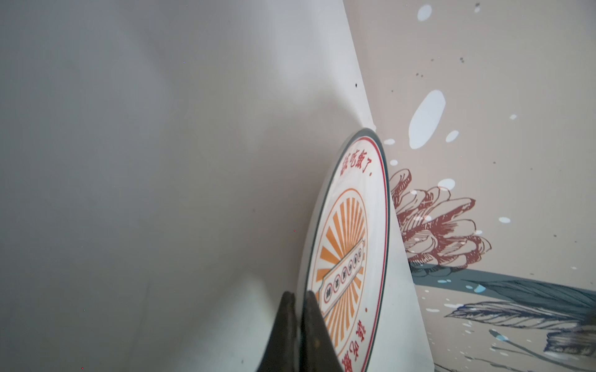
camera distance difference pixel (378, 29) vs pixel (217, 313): 3.9 inches
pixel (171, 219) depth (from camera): 2.9 inches
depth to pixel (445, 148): 9.2 inches
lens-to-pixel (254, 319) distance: 4.1 inches
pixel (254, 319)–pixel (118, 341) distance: 2.2 inches
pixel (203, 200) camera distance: 3.2 inches
